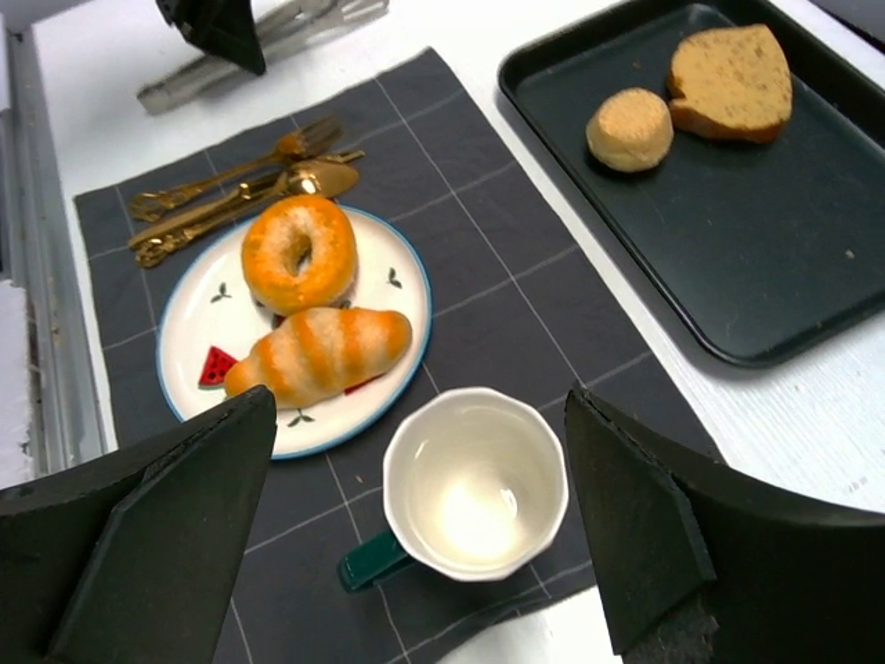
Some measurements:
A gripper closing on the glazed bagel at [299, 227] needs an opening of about 8.1 cm.
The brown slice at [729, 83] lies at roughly 43.0 cm from the camera.
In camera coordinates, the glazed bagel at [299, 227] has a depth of 40.0 cm.
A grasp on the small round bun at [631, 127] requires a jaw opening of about 6.4 cm.
